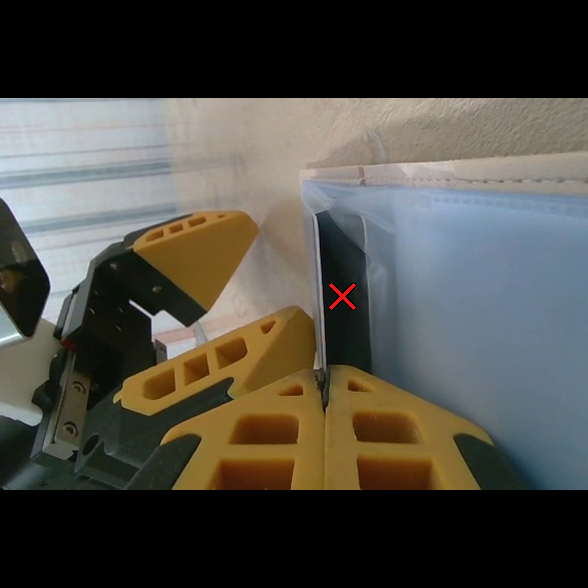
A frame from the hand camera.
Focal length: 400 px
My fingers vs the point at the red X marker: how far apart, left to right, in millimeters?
5 mm right.
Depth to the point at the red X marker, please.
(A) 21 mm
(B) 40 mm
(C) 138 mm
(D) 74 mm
(C)
